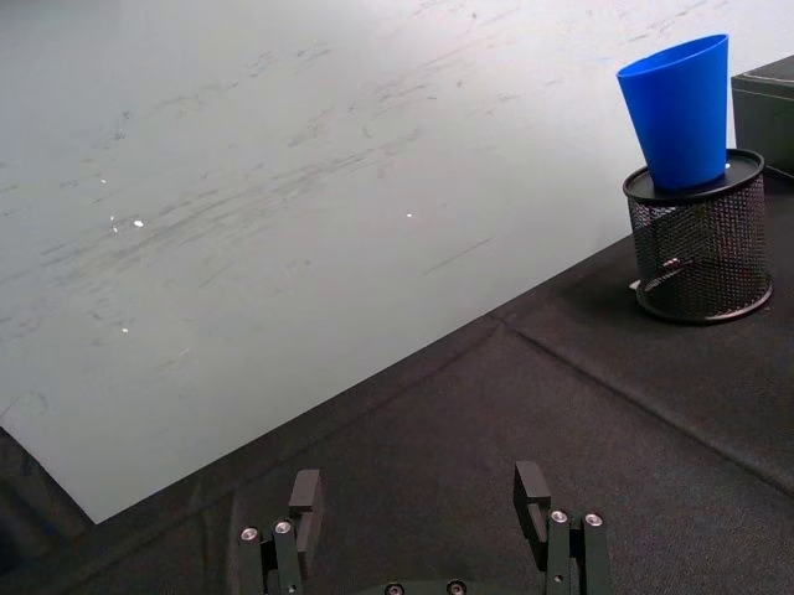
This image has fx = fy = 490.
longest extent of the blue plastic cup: 9.4 cm
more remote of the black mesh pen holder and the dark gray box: the dark gray box
